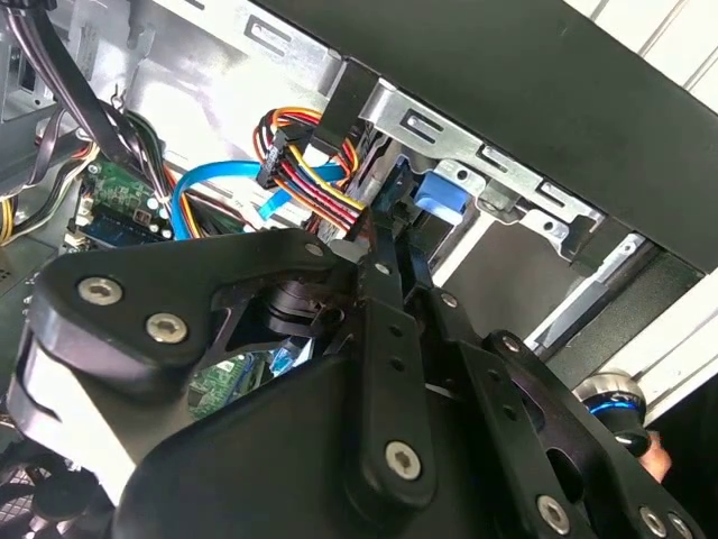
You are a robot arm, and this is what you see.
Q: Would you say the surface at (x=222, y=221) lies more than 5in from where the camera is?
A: yes
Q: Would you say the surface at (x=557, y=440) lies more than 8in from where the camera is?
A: no
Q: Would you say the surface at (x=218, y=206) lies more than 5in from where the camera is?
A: yes
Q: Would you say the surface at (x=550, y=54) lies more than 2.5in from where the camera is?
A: yes
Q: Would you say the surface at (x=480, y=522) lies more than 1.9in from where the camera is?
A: yes
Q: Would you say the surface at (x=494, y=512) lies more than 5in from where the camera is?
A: no
